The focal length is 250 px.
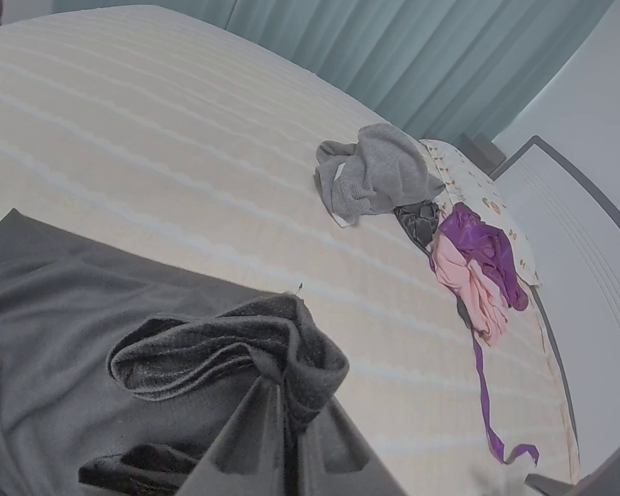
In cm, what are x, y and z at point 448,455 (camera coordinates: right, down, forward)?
(16.9, 24.4, 22.3)

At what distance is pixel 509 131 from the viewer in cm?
121.0

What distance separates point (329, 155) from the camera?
0.46m

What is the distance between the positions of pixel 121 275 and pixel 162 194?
0.11 metres

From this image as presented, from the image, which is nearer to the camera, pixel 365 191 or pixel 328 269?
pixel 328 269

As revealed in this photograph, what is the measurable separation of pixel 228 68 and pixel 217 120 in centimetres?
31.7

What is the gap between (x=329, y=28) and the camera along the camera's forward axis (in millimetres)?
1057

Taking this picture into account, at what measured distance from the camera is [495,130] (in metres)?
1.30

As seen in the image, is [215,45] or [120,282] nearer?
[120,282]

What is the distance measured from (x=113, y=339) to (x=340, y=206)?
0.30 meters

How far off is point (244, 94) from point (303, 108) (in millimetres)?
171

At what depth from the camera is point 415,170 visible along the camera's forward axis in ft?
1.37

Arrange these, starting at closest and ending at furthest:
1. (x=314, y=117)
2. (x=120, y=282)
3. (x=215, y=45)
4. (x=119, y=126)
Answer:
(x=120, y=282) → (x=119, y=126) → (x=314, y=117) → (x=215, y=45)

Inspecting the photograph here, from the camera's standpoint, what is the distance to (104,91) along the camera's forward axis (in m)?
0.28

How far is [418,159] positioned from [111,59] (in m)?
0.64

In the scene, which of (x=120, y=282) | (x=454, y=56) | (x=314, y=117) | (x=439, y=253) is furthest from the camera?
(x=454, y=56)

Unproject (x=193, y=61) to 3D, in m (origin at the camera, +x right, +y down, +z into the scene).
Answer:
(-0.274, -0.454, 0.482)

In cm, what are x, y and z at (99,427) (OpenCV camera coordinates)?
(-11.8, 10.3, 9.3)

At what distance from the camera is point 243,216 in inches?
11.02

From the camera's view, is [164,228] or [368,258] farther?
[368,258]

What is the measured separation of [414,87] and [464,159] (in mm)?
574

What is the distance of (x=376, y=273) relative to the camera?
0.34m

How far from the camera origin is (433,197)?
1.641 feet
